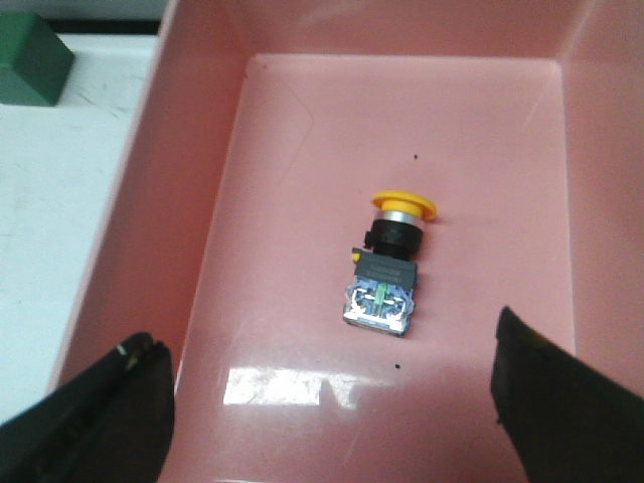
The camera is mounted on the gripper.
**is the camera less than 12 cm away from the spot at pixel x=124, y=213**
No

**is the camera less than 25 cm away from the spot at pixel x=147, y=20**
No

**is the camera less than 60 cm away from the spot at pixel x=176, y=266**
Yes

